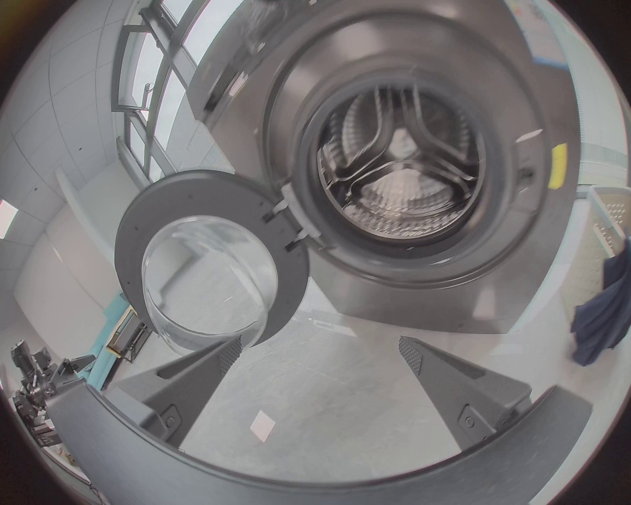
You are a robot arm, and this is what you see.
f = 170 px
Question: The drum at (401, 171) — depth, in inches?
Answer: 18 in

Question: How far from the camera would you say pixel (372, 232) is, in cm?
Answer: 38 cm

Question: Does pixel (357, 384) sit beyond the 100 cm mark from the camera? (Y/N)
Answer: N

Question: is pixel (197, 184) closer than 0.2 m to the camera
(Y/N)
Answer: N

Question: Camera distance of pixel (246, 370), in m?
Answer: 0.65 m

